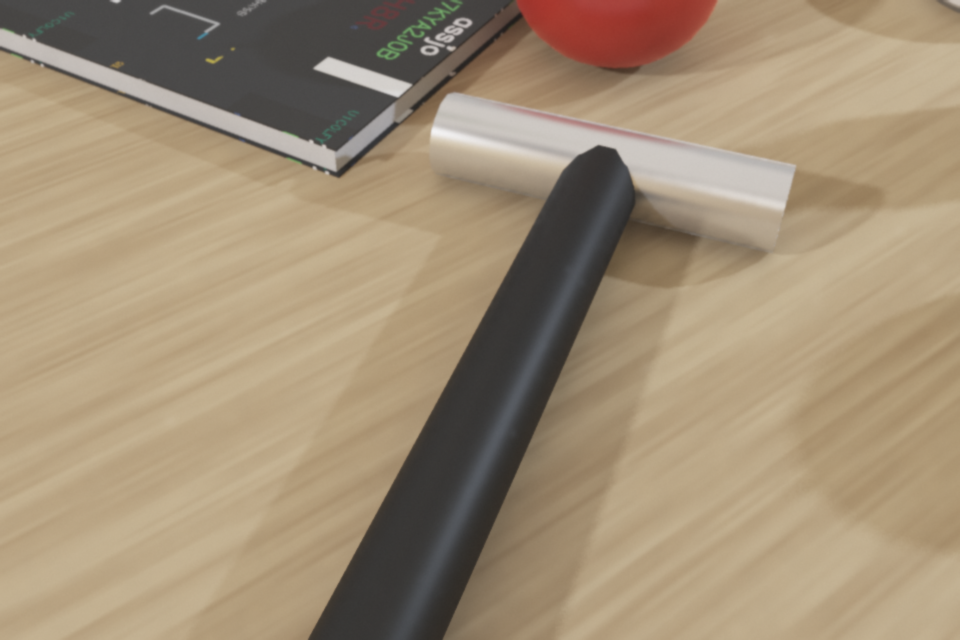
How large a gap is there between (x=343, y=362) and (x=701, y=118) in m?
0.167

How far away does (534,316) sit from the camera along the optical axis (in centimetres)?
26.7

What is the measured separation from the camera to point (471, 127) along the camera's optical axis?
33.0 centimetres

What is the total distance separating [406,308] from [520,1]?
14.1 cm

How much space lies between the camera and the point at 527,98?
0.386 meters

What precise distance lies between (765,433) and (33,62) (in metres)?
0.302

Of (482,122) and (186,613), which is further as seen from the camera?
(482,122)

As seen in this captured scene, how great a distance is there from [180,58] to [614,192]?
0.174 meters

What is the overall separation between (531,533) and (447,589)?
0.038 meters

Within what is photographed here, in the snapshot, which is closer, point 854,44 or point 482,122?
point 482,122

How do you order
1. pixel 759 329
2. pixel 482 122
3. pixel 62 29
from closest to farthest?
pixel 759 329
pixel 482 122
pixel 62 29

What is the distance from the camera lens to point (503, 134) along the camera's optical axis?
0.327 m

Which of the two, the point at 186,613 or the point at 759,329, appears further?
the point at 759,329

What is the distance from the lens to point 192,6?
40.9 centimetres

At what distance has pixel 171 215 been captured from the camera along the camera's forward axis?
1.100ft

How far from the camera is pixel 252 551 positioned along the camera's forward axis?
246 mm

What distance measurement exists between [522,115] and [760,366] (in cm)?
10.7

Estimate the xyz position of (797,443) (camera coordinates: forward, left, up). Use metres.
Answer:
(0.271, -0.081, -0.032)

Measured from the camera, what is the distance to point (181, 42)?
39.0cm

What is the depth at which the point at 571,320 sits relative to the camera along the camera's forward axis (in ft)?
0.902

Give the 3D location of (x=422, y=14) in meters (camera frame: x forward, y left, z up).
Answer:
(0.406, 0.022, 0.117)

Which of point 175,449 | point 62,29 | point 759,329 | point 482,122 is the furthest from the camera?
point 62,29

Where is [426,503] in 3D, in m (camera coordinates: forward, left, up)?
(0.225, 0.011, -0.039)
